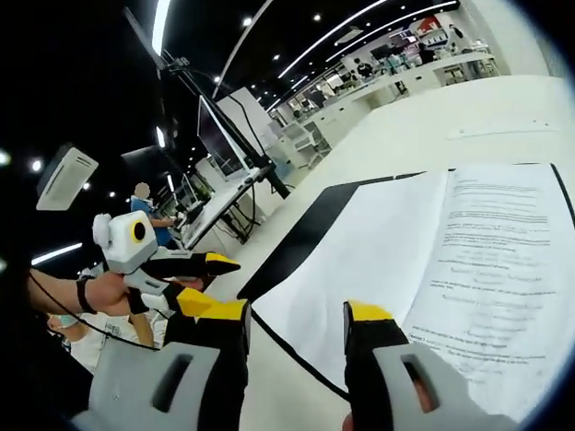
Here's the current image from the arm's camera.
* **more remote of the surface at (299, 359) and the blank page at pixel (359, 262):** blank page at pixel (359, 262)
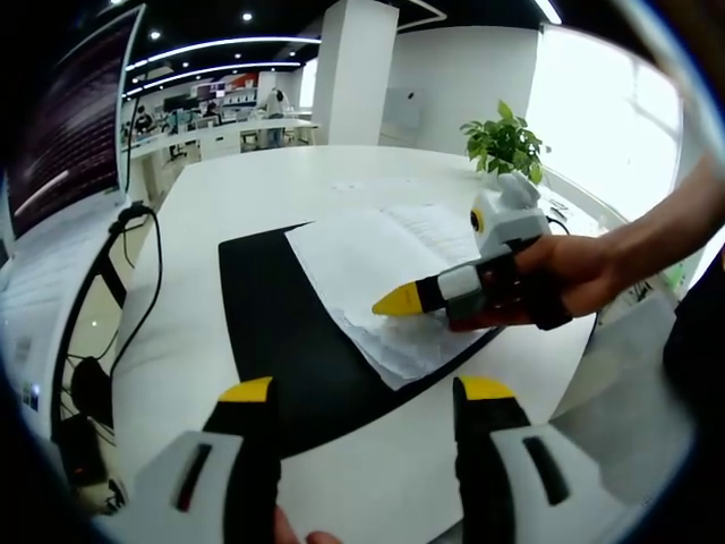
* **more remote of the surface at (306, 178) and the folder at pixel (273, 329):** surface at (306, 178)
